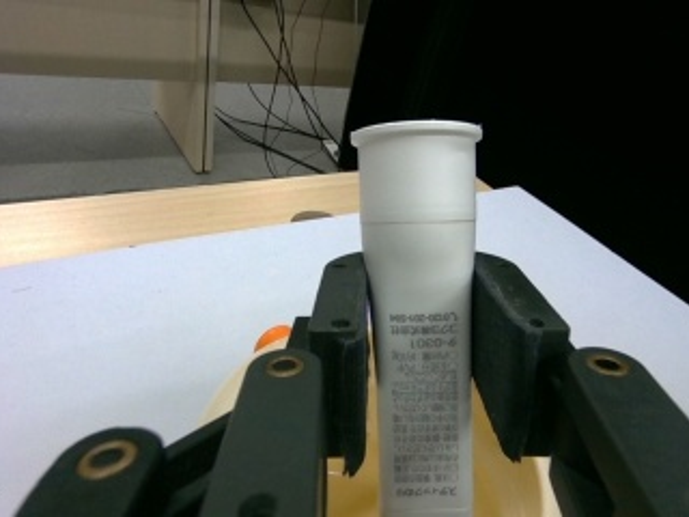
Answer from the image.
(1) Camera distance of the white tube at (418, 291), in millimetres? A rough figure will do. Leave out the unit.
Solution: 85
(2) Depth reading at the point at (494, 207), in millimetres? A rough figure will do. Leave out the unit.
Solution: 474
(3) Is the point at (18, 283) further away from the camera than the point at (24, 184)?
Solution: no
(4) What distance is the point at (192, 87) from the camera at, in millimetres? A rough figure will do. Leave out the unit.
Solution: 1616
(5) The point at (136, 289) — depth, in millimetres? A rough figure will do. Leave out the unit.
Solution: 286
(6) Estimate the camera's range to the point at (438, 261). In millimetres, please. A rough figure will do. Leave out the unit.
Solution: 85
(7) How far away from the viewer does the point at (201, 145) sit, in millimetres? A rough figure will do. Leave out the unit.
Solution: 1706
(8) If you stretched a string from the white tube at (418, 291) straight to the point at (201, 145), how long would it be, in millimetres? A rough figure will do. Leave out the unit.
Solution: 1751
